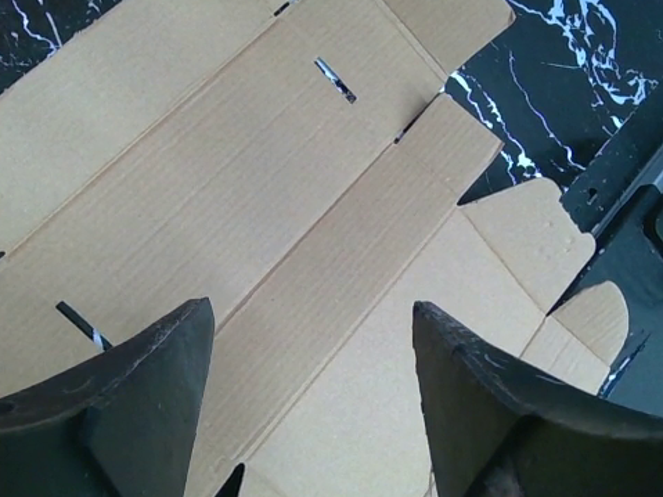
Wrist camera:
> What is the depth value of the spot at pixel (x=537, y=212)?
It's about 11.8 in away.
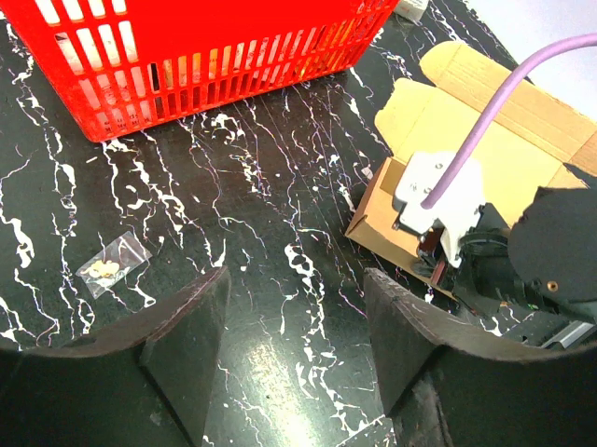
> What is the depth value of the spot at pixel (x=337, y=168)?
It's about 18.5 in away.
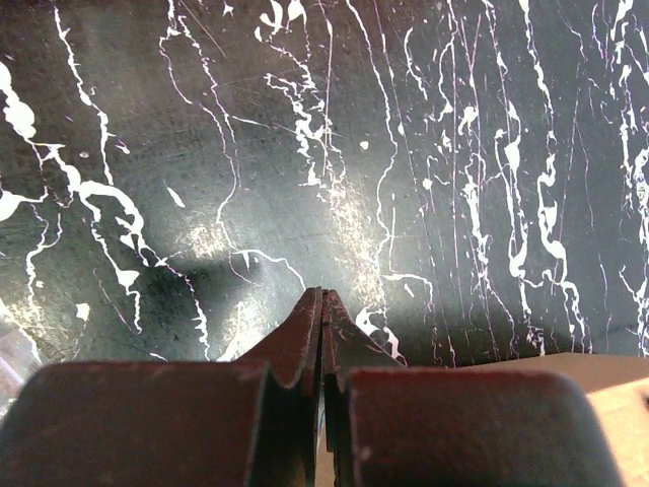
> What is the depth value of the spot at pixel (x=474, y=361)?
It's about 10.6 in away.
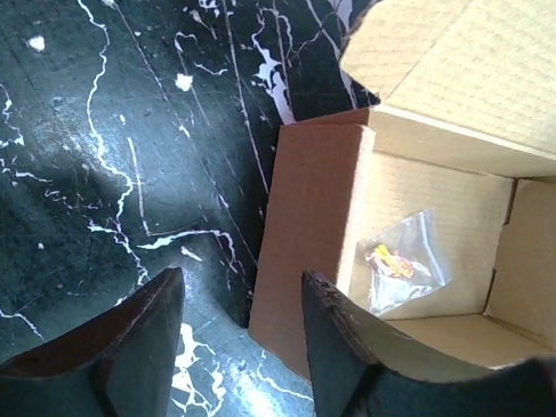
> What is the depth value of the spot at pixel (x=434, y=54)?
It's about 5.4 in away.
